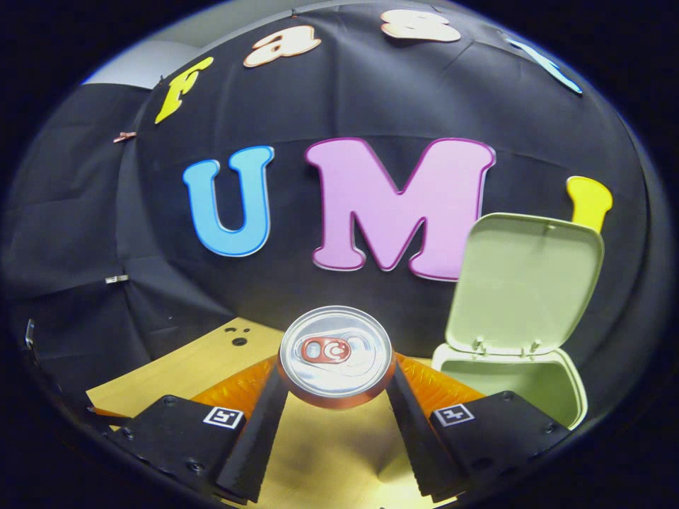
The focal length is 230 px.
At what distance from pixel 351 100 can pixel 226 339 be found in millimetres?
860

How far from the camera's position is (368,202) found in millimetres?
415

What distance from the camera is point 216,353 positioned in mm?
583

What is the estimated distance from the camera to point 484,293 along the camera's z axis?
22.1cm

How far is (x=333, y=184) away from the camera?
0.422 metres

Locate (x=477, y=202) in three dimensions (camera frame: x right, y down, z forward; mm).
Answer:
(248, -108, 344)

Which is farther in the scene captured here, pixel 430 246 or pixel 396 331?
pixel 396 331

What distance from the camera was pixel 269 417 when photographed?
7.1 cm

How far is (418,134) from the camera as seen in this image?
33.6 centimetres

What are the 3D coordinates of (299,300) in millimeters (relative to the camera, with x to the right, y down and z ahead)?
(-107, 141, 591)

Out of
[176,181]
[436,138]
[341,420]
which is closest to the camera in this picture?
[436,138]

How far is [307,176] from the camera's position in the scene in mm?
432

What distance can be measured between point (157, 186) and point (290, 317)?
26.21 inches

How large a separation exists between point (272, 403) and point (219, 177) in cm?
55.4

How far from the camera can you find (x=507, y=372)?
21.7cm

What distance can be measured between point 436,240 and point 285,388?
0.382 metres

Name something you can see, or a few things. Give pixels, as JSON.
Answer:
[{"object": "open bin", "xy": [564, 396]}]

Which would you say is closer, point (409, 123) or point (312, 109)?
point (409, 123)
